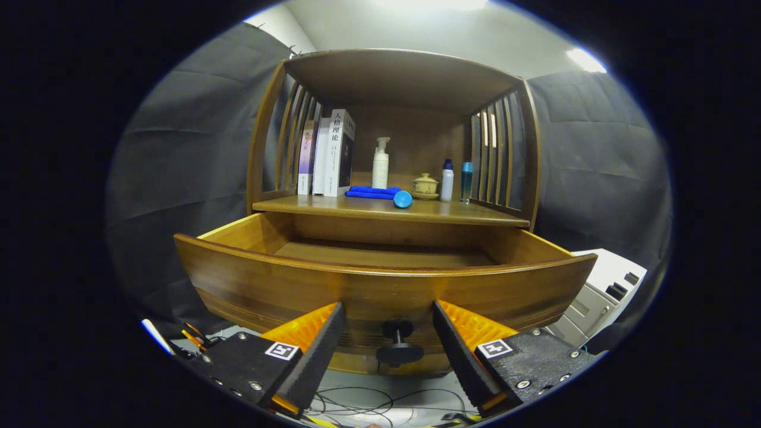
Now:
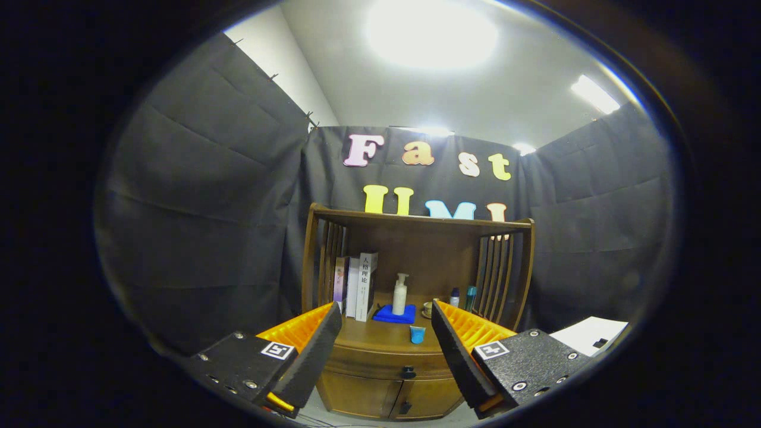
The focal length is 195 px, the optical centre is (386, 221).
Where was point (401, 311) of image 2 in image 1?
[382, 185]
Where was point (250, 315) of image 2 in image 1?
hidden
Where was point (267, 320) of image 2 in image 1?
hidden
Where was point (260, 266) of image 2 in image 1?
[232, 175]
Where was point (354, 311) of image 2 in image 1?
[322, 185]
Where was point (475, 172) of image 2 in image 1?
hidden
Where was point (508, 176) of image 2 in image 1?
hidden
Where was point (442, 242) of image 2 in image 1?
[429, 118]
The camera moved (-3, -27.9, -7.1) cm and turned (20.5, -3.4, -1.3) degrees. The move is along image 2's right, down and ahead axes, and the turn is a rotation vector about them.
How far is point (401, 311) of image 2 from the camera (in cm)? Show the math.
Match in image 1: (382, 185)
Lens distortion: too large to triangulate
Depth ≈ 61.3 cm
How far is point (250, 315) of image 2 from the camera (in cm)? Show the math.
Match in image 1: hidden, so can't triangulate
Depth ≈ 72.3 cm
